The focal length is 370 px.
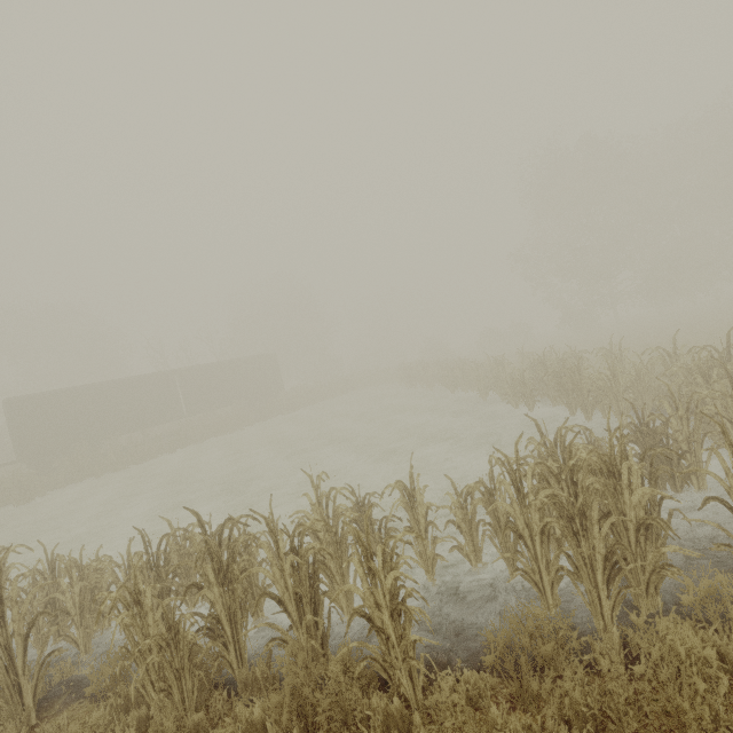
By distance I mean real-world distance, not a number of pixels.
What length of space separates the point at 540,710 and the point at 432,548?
2.10 m

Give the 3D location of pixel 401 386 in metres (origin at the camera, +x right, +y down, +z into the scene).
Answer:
(3.06, 1.75, 32.06)

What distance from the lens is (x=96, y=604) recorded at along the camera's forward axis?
5793mm

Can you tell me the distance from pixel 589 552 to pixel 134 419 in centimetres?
2852

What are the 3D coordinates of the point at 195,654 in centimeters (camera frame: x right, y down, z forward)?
(-197, 332, 422)

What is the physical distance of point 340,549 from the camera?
212 inches

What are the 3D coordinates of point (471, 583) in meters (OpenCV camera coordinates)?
(1.46, 3.02, 5.10)

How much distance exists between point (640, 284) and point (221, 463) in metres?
34.0

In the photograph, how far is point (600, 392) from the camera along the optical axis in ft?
34.1

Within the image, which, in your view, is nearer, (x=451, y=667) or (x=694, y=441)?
(x=451, y=667)

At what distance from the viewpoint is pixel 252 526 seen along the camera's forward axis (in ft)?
31.5

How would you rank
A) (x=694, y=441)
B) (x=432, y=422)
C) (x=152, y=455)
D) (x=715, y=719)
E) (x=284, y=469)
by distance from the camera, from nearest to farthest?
1. (x=715, y=719)
2. (x=694, y=441)
3. (x=284, y=469)
4. (x=432, y=422)
5. (x=152, y=455)

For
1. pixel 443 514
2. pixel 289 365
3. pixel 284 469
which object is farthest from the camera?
pixel 289 365

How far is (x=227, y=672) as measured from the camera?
14.5 ft

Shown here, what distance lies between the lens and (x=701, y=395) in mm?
5734

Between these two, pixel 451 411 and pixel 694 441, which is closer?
pixel 694 441

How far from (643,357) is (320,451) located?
14.9 m

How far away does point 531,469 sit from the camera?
4035 millimetres

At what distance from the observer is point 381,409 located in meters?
23.0

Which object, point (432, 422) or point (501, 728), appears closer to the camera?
point (501, 728)
